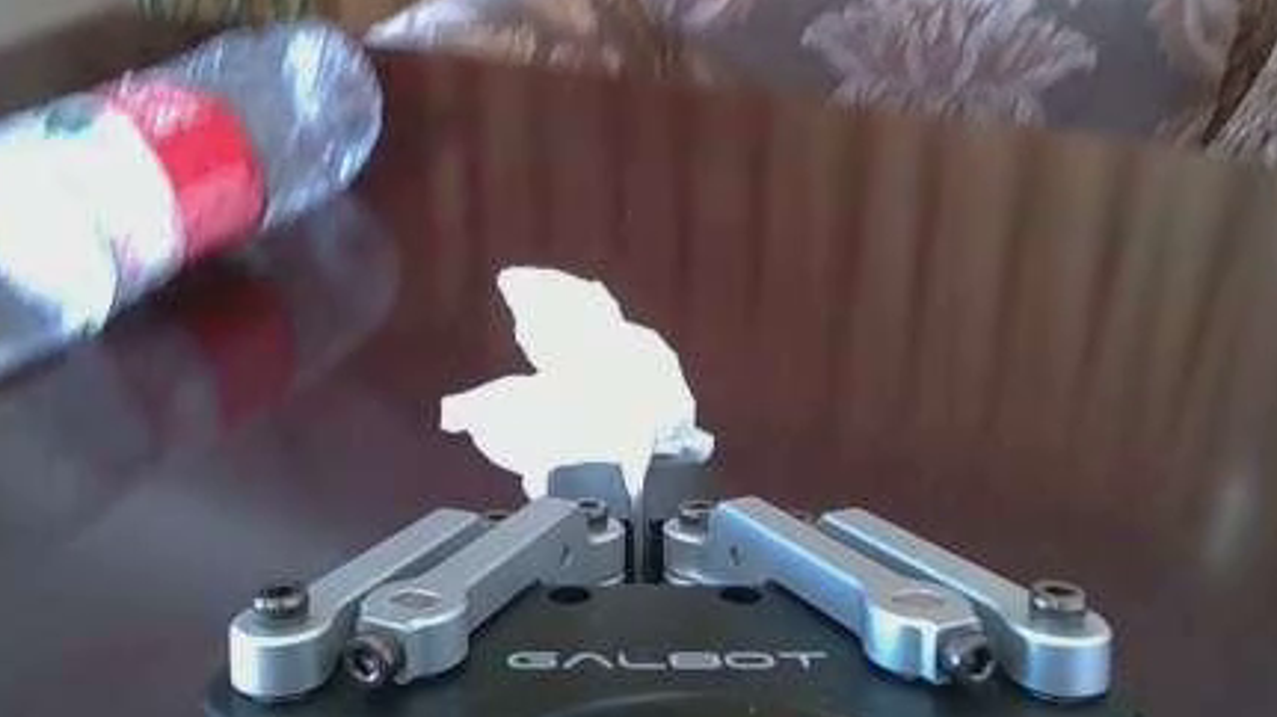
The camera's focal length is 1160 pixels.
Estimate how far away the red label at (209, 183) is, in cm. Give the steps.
Physical size: about 5.4 cm
Edges: (156, 77), (238, 242)
Apparent size = sqrt((238 - 156)^2 + (242 - 77)^2) = 184 px
Depth = focal length * physical size / apparent size = 1160 * 5.4 / 184 = 34.0 cm
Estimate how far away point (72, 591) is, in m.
0.243
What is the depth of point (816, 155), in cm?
42.3
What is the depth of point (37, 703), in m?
0.218
